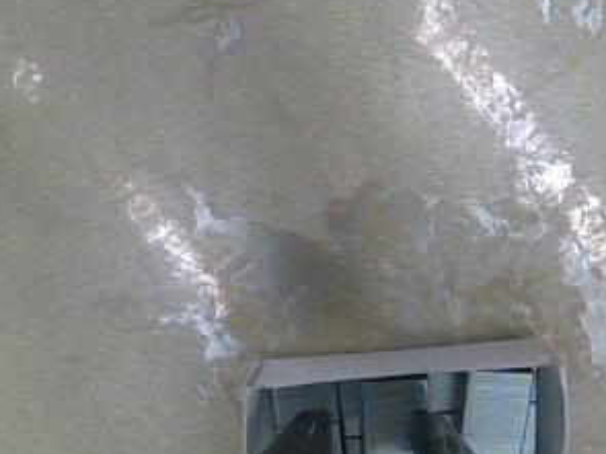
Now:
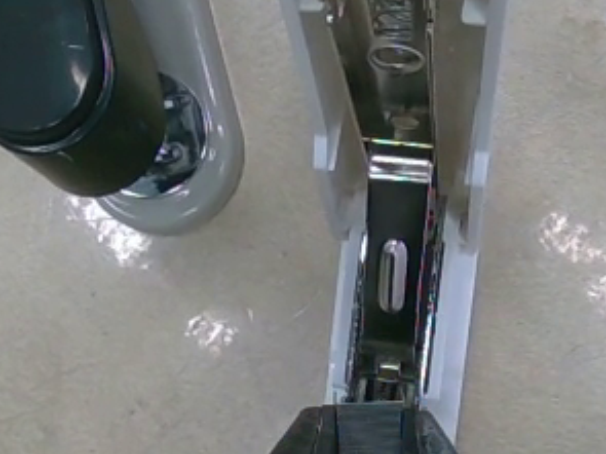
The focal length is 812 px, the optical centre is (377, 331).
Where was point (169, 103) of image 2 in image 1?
out of view
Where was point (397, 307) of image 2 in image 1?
moved
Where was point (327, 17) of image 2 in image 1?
moved
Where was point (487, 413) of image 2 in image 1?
out of view
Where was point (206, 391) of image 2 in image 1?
out of view
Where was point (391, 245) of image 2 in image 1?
moved
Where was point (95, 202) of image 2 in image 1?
out of view
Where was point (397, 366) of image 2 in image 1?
moved
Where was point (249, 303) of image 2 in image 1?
out of view
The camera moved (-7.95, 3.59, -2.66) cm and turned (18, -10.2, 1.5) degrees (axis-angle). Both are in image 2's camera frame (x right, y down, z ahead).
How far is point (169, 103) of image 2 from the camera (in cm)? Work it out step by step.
Match in image 1: out of view, so can't triangulate
Estimated depth ≈ 17.6 cm
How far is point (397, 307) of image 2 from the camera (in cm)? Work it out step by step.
Match in image 1: it moved, so can't triangulate
Estimated depth ≈ 14.1 cm
